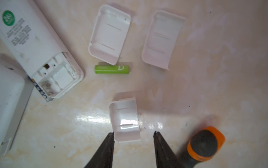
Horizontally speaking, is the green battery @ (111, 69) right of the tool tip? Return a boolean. False
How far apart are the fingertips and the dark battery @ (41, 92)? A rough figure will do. About 5 in
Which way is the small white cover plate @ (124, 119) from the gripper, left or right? Left
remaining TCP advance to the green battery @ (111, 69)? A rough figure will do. About 2 in
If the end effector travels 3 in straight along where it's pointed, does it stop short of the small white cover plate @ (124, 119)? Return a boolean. False
